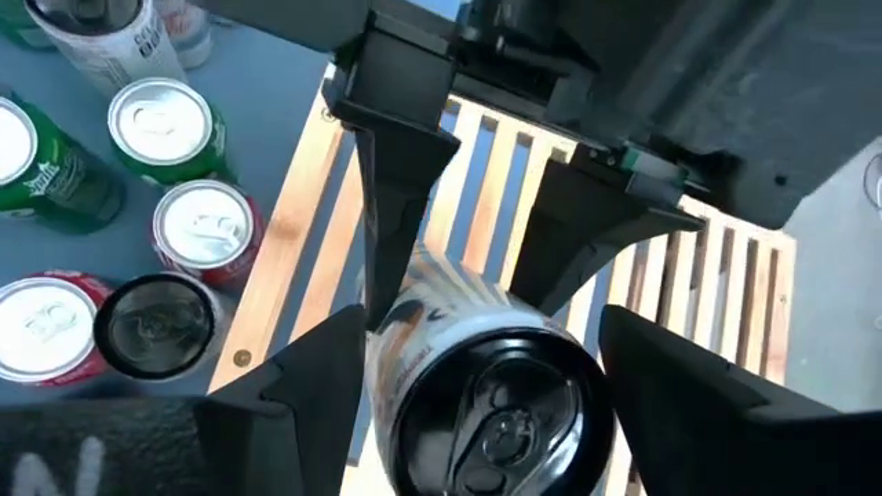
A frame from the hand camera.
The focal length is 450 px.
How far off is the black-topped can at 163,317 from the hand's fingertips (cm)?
The distance separating the black-topped can at 163,317 from the fingertips is 19.6 cm.
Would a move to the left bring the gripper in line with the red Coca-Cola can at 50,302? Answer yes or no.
yes
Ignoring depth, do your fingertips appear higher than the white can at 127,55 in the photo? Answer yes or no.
No.
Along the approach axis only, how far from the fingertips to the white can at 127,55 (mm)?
The axial distance from the jaws to the white can at 127,55 is 177 mm.
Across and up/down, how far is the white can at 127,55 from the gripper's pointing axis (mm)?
To center the white can at 127,55 on the tool axis, the gripper moves 193 mm to the left and 72 mm up.
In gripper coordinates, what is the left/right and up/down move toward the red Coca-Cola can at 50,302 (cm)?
Aligning the claw with the red Coca-Cola can at 50,302 in the gripper frame takes 22.1 cm to the left and 5.2 cm down.
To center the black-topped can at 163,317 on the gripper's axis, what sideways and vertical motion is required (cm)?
Aligning the claw with the black-topped can at 163,317 in the tool frame takes 15.6 cm to the left and 5.6 cm down.
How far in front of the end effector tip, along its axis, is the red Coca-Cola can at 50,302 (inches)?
The remaining forward travel before the fingers are even with the red Coca-Cola can at 50,302 is 4.4 in.
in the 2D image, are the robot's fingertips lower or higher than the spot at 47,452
In the 2D image, the robot's fingertips appear higher than the spot at 47,452.
